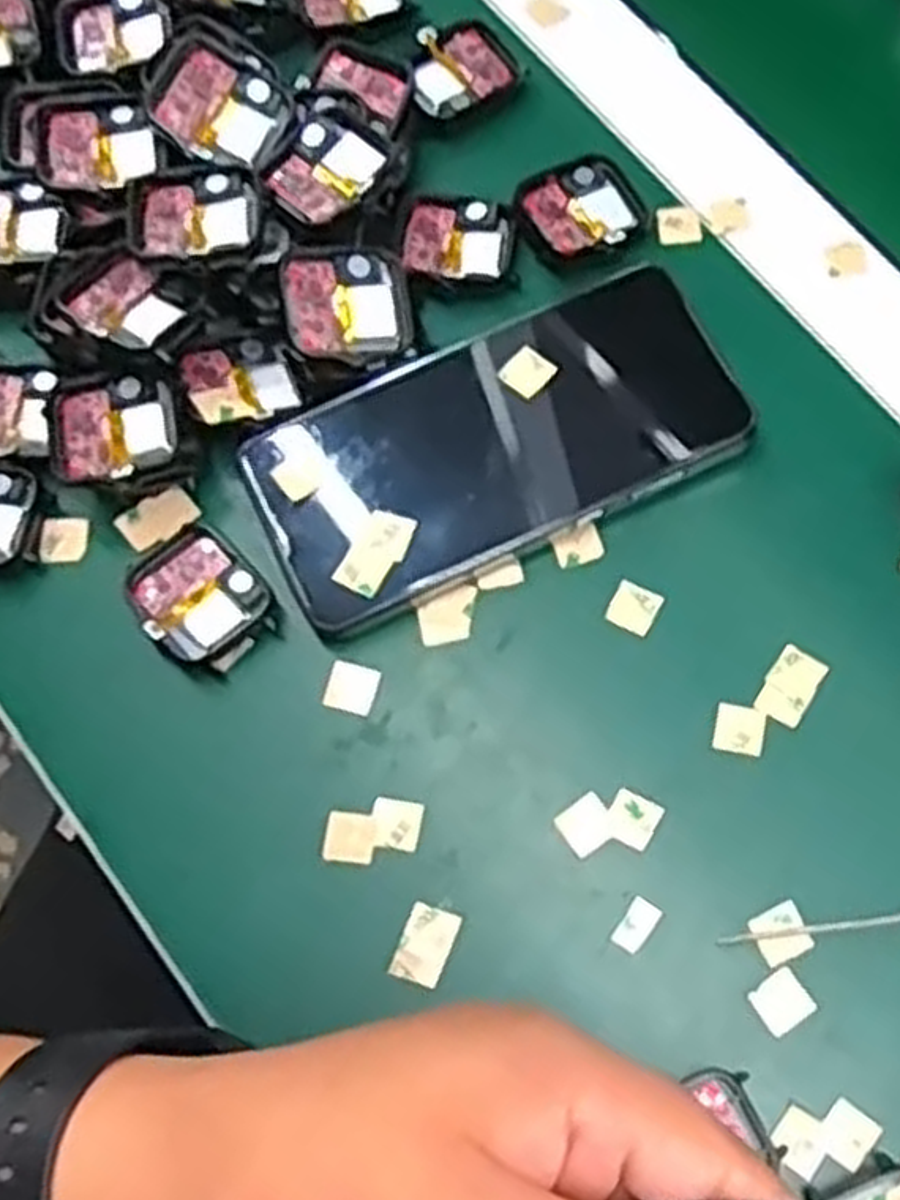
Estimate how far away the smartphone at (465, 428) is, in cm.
39.9
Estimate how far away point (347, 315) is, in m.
0.40
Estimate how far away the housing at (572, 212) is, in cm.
42.9
